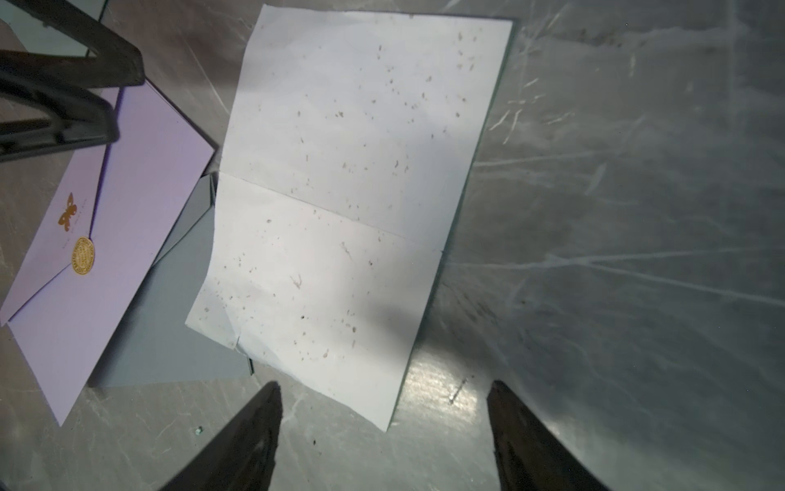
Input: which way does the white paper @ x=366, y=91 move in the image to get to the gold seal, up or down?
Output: down
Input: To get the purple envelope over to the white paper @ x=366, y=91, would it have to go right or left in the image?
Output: right
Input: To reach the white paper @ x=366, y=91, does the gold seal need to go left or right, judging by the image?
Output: right
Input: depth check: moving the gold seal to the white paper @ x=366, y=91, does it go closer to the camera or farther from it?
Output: closer
